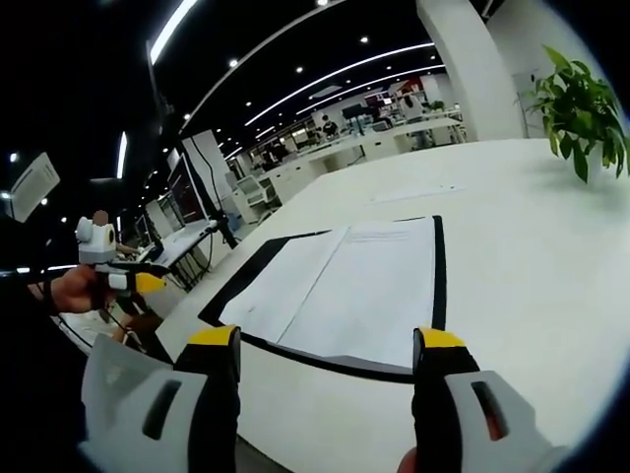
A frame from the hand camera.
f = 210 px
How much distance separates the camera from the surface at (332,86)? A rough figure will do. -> 493 centimeters
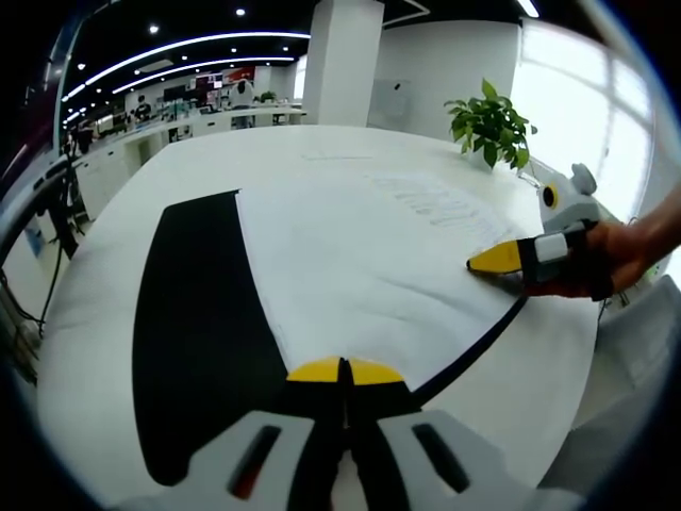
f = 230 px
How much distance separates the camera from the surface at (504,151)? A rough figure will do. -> 70 centimeters
